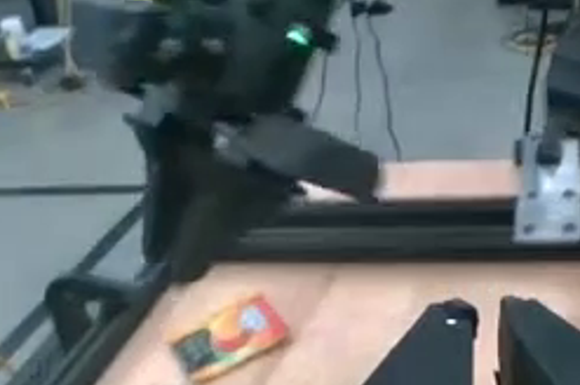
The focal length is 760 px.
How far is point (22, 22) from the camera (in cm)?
443.9
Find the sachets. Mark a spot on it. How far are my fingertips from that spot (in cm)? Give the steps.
Where the fingertips would meet: pixel (473, 318), depth ≈ 11.0 cm
Sachets: pixel (221, 332), depth ≈ 55.3 cm
Forward = object depth − fingertip depth = 55.3 − 11.0 = 44.3 cm
Right of the fingertips ≈ -14.2 cm
Down from the fingertips ≈ 8.8 cm
Straight-line distance = √(forward² + right² + down²) = √(44.3² + (-14.2)² + 8.8²) = 47.3 cm
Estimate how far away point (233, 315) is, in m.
0.567
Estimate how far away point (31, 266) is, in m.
2.481
